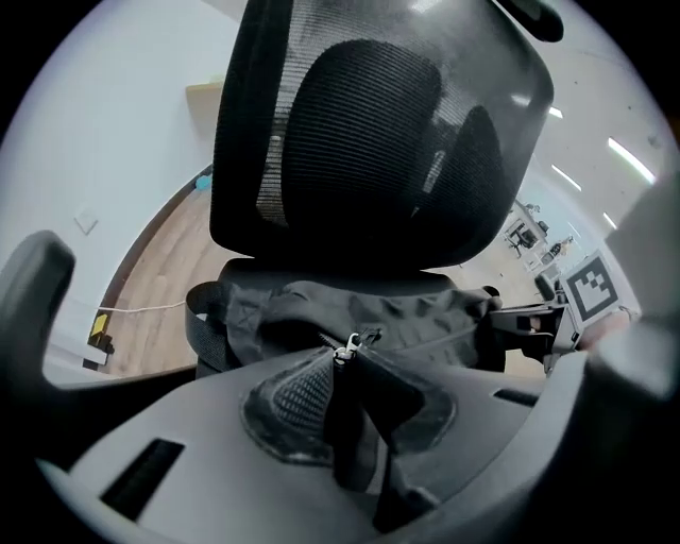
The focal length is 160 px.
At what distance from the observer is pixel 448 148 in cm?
13.7

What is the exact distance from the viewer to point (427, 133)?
124mm

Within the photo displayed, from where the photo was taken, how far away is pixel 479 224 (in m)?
0.219

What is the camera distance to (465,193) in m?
0.181

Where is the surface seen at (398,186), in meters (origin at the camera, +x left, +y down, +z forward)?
(-0.070, -0.099, 0.169)

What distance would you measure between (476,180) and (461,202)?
4.0 cm

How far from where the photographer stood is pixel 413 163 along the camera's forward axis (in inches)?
5.87

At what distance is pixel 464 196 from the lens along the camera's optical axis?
0.600 feet

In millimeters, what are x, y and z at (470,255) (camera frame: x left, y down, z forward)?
(-268, -31, 273)

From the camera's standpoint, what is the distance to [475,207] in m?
0.197

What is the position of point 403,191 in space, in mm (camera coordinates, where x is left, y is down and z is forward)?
(-78, -95, 174)

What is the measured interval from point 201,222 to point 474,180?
1.106 m

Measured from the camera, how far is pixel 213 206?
0.151m

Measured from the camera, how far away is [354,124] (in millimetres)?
115
